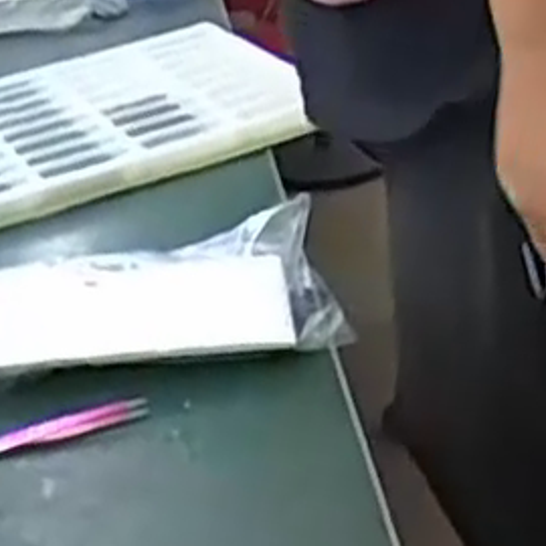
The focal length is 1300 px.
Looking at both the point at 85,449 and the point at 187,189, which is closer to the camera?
the point at 85,449

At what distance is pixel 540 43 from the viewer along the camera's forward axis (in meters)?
0.555

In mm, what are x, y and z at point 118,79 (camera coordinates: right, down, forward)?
(-130, -163, 1080)

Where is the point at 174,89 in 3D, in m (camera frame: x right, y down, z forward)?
(-0.080, -0.149, 1.049)

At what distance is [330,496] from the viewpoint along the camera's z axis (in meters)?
0.610

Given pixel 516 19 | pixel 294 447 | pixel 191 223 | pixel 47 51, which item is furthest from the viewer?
pixel 47 51

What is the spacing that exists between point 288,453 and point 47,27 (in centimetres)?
75.8

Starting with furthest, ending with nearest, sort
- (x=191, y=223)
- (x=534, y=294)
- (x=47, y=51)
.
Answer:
(x=47, y=51) → (x=191, y=223) → (x=534, y=294)

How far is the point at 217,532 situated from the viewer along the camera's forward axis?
0.600 metres

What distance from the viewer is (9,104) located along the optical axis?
1.039 m

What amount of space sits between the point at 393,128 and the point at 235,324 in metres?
0.143

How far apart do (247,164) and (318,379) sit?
0.970ft

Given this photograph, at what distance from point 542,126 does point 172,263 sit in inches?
10.81

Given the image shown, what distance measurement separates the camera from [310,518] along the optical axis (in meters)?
0.603

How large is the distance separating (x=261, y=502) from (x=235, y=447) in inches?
1.66

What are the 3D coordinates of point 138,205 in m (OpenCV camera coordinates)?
(-0.097, -0.049, 0.932)

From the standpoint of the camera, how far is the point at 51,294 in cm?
74.7

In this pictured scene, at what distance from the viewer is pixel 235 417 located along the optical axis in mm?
677

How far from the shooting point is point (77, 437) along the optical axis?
673 mm

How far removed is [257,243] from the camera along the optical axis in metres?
0.778

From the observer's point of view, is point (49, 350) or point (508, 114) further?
point (49, 350)

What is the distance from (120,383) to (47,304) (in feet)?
0.263

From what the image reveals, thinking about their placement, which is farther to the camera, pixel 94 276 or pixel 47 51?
pixel 47 51
